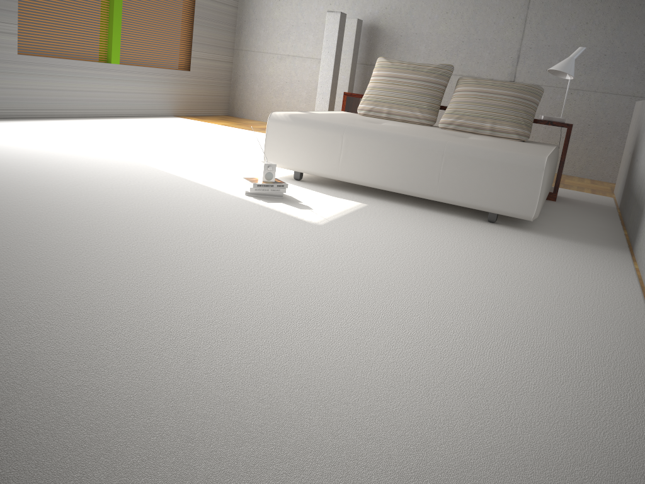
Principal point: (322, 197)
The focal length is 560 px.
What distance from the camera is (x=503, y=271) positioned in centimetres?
285

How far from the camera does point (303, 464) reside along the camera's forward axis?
49.5 inches

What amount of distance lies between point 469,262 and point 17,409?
2207 millimetres

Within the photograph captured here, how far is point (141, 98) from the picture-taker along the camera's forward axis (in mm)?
7465

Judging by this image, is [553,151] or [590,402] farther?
[553,151]

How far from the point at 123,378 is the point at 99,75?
6.02 m

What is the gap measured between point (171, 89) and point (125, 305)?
21.4ft

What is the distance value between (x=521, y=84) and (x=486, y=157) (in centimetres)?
166

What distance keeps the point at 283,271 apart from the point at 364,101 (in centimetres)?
333

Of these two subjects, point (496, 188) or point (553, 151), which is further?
point (553, 151)

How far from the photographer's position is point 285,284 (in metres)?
2.30

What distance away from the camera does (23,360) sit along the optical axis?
152cm

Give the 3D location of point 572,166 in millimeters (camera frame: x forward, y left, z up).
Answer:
(7219, -3246, 407)

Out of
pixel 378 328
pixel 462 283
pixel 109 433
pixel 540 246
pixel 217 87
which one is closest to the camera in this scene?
pixel 109 433

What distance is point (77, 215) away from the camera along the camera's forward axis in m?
2.85

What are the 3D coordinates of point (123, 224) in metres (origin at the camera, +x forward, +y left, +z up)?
(2.82, 1.01, -0.13)

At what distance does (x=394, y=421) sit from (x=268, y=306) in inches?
29.3

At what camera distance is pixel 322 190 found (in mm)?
4266

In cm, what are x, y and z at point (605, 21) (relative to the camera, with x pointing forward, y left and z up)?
(684, -347, 216)

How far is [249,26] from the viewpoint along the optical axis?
8947 mm

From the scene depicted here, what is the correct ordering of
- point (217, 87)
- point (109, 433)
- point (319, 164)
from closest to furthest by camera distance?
1. point (109, 433)
2. point (319, 164)
3. point (217, 87)

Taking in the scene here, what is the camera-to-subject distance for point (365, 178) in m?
4.18
